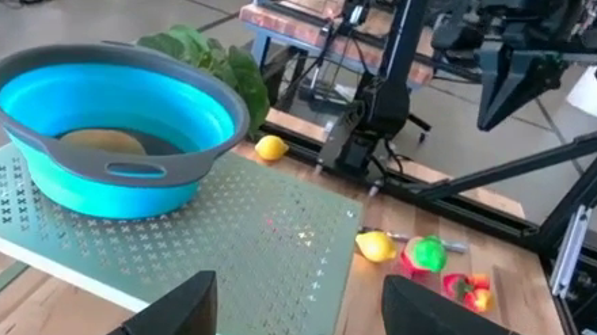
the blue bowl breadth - 6.5 inches.
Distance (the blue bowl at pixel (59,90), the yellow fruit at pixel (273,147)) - 16.9 inches.
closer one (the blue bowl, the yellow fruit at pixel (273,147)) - The blue bowl.
